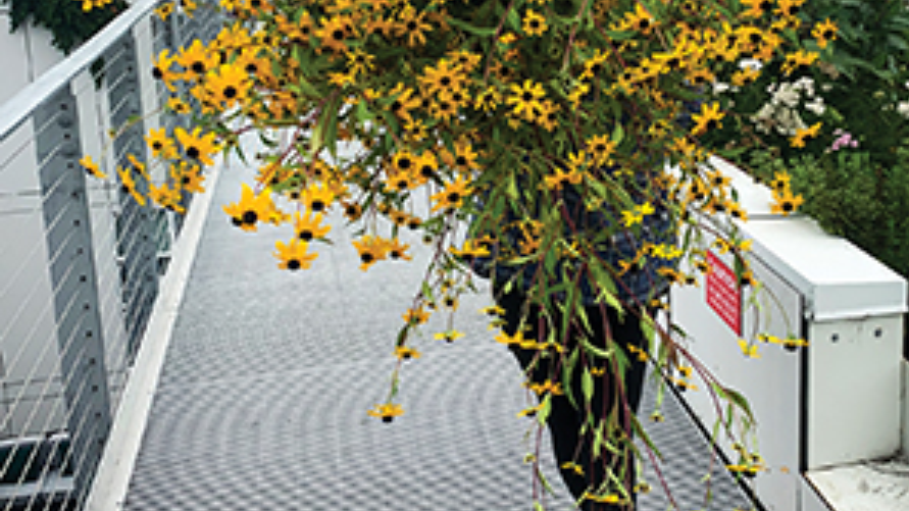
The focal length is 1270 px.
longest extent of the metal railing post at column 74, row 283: 0.99 meters
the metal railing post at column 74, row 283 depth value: 3.17 meters
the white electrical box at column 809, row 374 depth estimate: 2.93 meters
